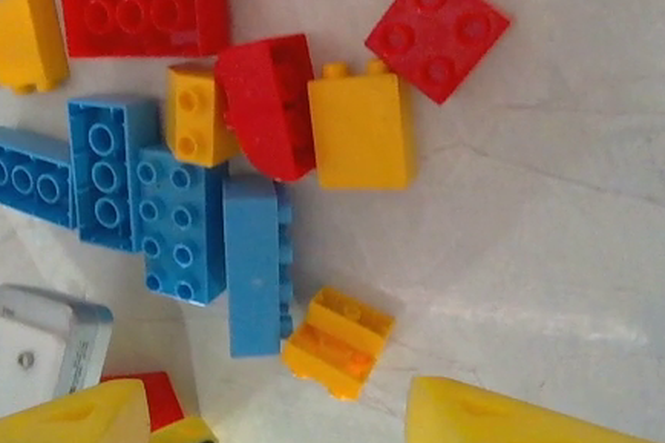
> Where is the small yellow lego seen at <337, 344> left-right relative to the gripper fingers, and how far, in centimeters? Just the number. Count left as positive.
-2.5
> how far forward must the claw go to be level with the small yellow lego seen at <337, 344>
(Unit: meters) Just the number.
0.108
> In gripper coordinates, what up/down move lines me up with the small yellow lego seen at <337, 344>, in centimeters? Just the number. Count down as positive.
8.2
